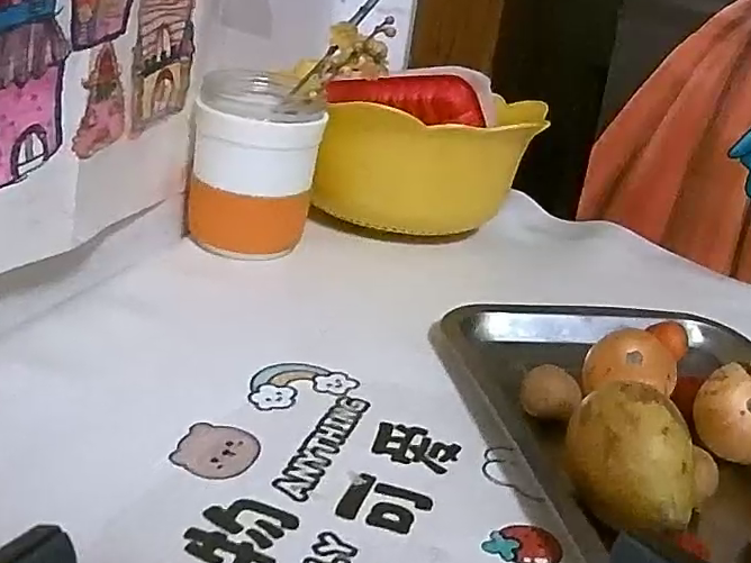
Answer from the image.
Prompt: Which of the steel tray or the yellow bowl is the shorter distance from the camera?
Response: the steel tray

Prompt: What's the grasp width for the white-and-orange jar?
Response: 7.7 cm

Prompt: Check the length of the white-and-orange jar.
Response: 12.3 cm

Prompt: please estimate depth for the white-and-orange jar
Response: 49.2 cm

